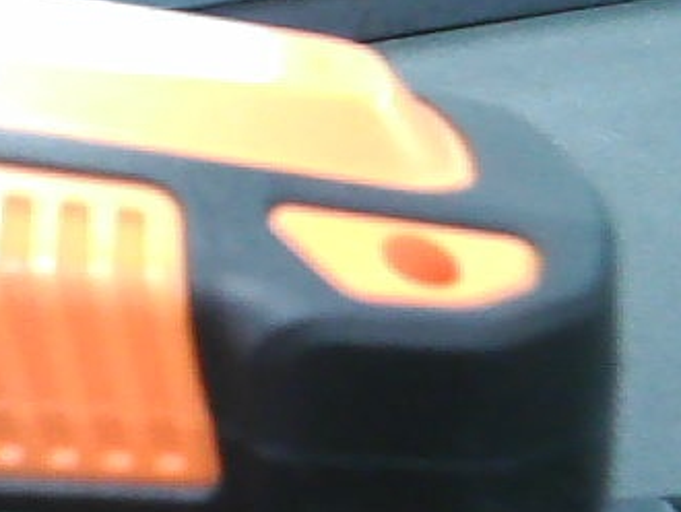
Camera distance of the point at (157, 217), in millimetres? 66 mm.
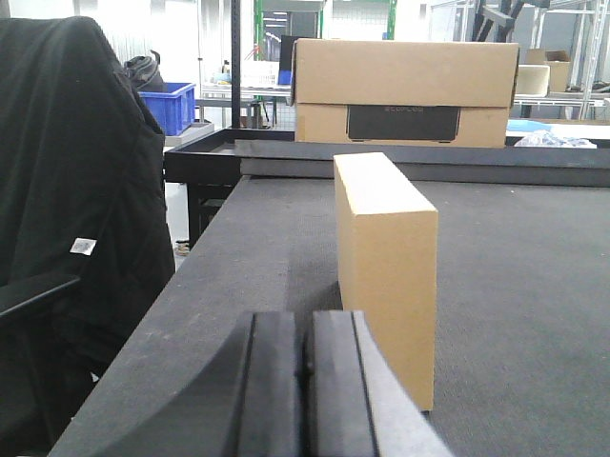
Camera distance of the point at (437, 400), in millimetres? 355 mm.
